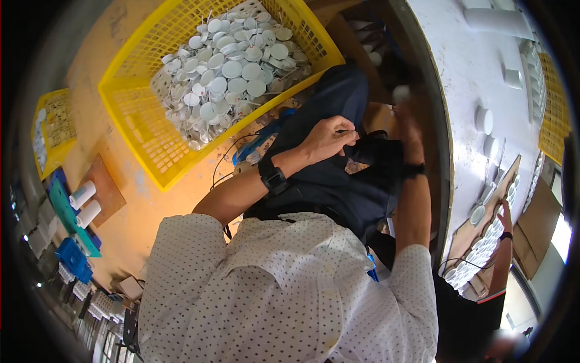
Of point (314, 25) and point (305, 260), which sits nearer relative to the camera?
point (305, 260)

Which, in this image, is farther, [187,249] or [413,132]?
[413,132]

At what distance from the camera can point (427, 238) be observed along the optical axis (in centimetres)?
28.8

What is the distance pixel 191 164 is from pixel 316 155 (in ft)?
1.581

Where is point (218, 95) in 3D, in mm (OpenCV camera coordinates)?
(-283, -314, 609)

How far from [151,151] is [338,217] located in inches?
29.11

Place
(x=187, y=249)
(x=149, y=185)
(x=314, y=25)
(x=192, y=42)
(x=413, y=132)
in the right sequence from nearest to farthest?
(x=187, y=249) < (x=413, y=132) < (x=314, y=25) < (x=192, y=42) < (x=149, y=185)

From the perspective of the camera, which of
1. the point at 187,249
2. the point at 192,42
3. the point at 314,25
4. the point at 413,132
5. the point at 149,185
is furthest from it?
the point at 149,185

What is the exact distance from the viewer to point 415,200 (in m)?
0.319

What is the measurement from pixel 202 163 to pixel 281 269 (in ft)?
3.188

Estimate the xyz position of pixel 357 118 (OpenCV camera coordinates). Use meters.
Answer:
(0.147, -0.140, 0.397)

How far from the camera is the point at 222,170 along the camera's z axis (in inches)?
39.45

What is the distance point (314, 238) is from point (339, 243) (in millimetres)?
41

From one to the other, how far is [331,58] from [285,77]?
0.775 ft

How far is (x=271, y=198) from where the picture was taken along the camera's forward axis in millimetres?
348

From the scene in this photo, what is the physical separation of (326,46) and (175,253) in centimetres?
64.3

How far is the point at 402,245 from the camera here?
12.24 inches

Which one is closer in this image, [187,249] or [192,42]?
[187,249]

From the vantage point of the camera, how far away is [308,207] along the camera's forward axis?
0.367 m

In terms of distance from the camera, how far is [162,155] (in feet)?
2.131

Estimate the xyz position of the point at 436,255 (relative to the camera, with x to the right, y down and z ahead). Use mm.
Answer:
(550, 294, 511)

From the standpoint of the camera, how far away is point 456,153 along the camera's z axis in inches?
11.24

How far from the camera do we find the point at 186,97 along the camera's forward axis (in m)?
0.619
